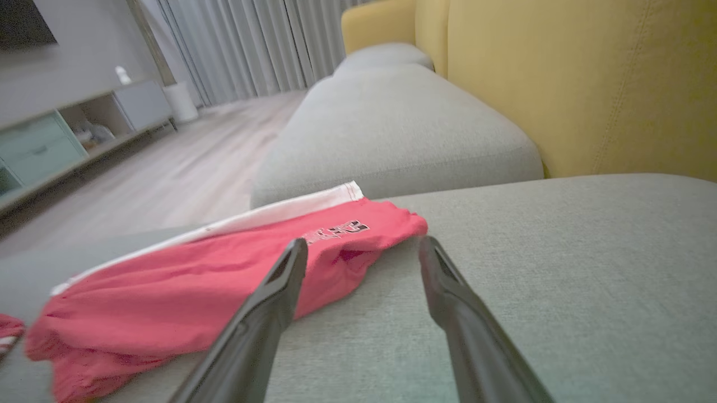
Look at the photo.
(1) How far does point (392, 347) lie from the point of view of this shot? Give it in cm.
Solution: 16.9 cm
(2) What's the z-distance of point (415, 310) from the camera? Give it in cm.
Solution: 18.8 cm
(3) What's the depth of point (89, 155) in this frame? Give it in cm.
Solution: 179.9 cm
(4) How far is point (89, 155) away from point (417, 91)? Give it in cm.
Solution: 224.4 cm
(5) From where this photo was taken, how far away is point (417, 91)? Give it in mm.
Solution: 748 mm
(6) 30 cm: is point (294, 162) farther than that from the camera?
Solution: yes
